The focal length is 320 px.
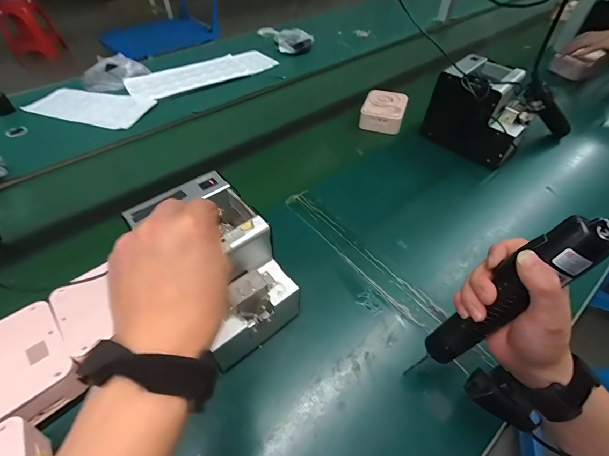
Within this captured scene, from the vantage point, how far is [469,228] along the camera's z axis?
0.638m

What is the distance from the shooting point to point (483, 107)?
60.1cm

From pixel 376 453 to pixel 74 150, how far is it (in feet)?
2.735

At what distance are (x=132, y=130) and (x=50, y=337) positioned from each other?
1.820ft

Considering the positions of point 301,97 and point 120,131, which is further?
point 301,97

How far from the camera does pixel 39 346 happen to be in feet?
1.182

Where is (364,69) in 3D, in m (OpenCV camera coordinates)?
(0.288, -0.757, 1.514)

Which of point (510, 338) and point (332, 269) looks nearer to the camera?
point (510, 338)

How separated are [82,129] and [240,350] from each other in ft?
2.298

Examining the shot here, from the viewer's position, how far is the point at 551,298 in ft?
0.811

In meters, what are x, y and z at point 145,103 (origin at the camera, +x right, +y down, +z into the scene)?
(-0.409, -0.319, 0.815)

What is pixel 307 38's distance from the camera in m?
1.044

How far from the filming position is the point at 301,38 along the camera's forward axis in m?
1.038

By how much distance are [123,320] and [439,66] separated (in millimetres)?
1373

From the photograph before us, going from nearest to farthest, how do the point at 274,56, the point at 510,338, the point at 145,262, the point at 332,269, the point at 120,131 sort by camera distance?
the point at 145,262 → the point at 510,338 → the point at 332,269 → the point at 120,131 → the point at 274,56

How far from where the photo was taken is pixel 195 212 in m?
0.226

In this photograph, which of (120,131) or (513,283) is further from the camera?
(120,131)

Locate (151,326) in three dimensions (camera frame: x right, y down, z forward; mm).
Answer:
(-93, 60, 192)

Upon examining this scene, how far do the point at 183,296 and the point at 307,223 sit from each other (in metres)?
0.368

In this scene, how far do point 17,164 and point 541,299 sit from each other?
0.955 meters

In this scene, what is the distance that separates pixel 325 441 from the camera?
359 millimetres

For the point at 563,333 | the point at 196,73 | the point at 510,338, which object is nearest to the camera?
the point at 563,333

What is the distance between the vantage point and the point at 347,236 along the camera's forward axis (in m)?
0.539
